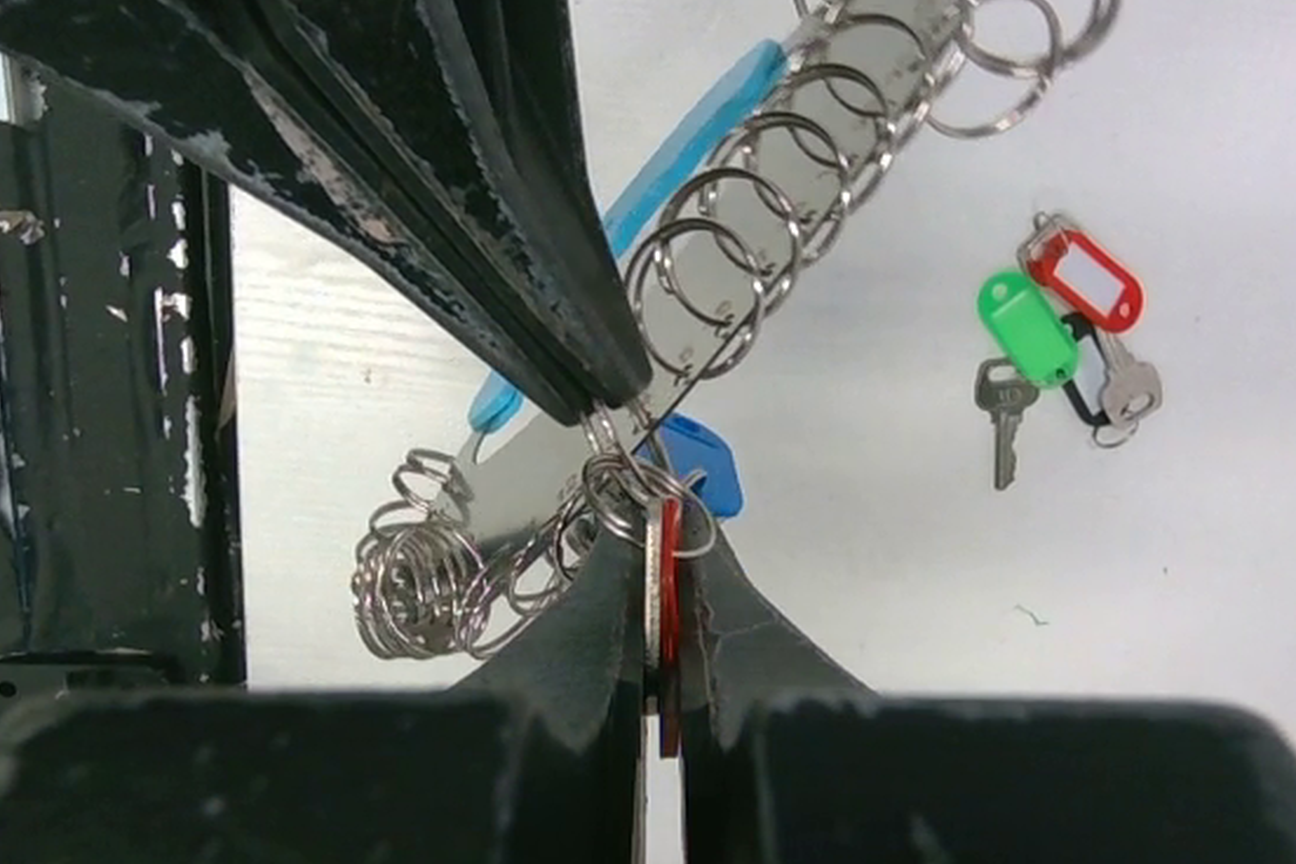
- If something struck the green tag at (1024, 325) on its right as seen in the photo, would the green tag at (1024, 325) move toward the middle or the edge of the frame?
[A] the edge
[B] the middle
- B
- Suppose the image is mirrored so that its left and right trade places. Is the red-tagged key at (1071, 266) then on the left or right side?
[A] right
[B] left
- B
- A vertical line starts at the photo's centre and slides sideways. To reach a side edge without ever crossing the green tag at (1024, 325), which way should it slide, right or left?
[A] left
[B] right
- A
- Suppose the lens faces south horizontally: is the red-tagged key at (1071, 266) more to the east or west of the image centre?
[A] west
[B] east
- A
